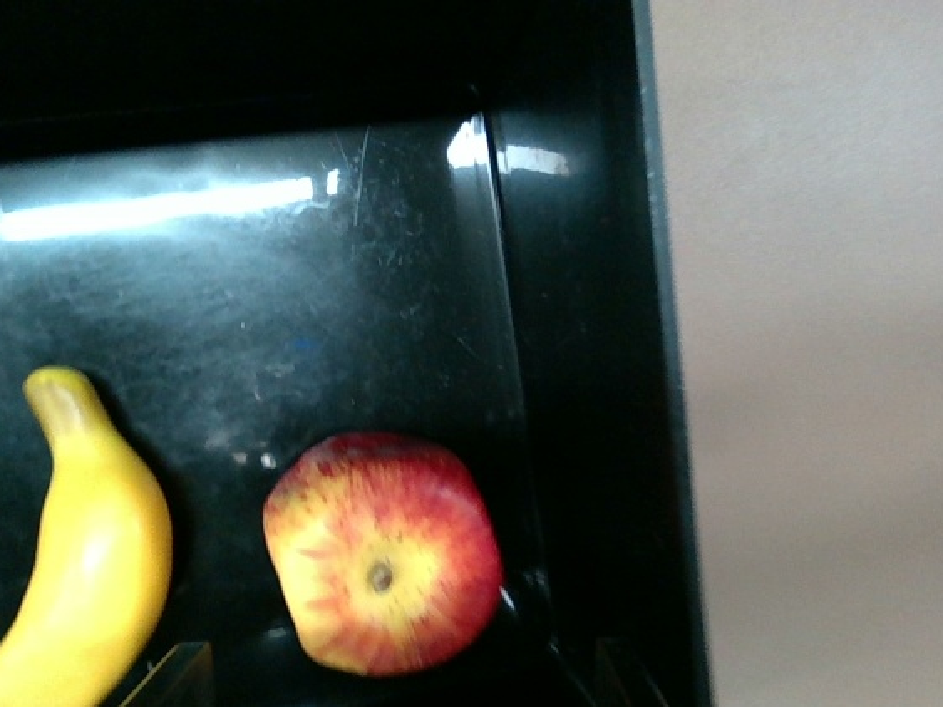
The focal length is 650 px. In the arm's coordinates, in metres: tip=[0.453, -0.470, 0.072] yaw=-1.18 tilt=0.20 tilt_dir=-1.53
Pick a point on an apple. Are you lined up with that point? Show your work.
Apple: pixel (382, 577)
Going straight down, the gripper lands at: (402, 631)
Gap right in the picture ≈ -0.005 m
Gap up in the picture ≈ 0.015 m
Picture right, in the arm's axes = (cos(yaw), sin(yaw)) = (cos(-1.18), sin(-1.18)) = (0.381, -0.925)
Picture up, in the arm's axes = (-sin(yaw), cos(yaw)) = (0.925, 0.381)
Move = gap right × picture right + gap up × picture up = -0.005 × (0.381, -0.925) + 0.015 × (0.925, 0.381) = (0.012, 0.010) m
Goal = tip + move = (0.453, -0.470) + (0.012, 0.010) = (0.465, -0.460) m
Length of the move = √(0.012² + 0.010²) = 0.016 m
Lined up (within 0.02 m)? 0.016 < 0.02, so yes
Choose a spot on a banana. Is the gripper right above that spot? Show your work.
Banana: pixel (86, 577)
Going straight down, the gripper lands at: (402, 631)
Gap right in the picture ≈ -0.088 m
Gap up in the picture ≈ 0.012 m
Picture right, in the arm's axes = (cos(yaw), sin(yaw)) = (cos(-1.18), sin(-1.18)) = (0.381, -0.925)
Picture up, in the arm's axes = (-sin(yaw), cos(yaw)) = (0.925, 0.381)
Move = gap right × picture right + gap up × picture up = -0.088 × (0.381, -0.925) + 0.012 × (0.925, 0.381) = (-0.022, 0.086) m
Goal = tip + move = (0.453, -0.470) + (-0.022, 0.086) = (0.431, -0.384) m
Length of the move = √((-0.022)² + 0.086²) = 0.089 m
Lined up (within 0.02 m)? 0.089 ≥ 0.02, so no
